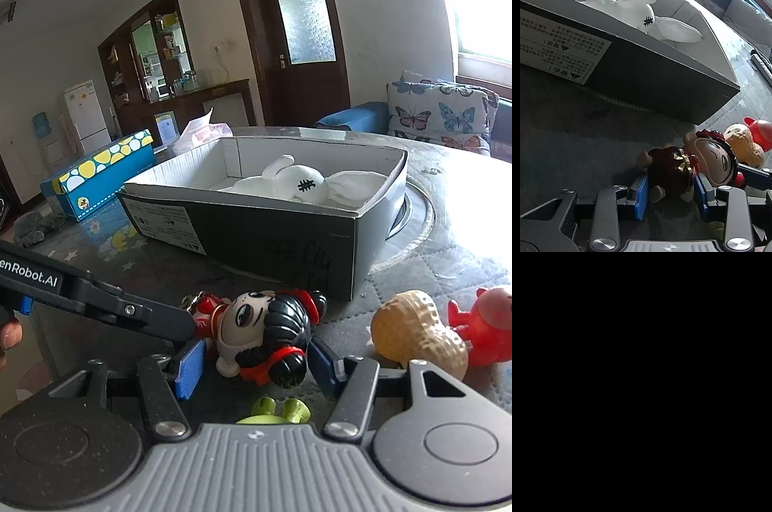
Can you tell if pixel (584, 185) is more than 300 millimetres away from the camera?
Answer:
nope
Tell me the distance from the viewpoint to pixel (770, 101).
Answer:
approximately 516 millimetres
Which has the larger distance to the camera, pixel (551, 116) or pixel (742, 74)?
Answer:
pixel (742, 74)
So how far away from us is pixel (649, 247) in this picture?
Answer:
approximately 60 millimetres
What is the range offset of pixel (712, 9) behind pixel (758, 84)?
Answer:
approximately 1263 millimetres
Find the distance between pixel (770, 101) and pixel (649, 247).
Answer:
approximately 559 millimetres
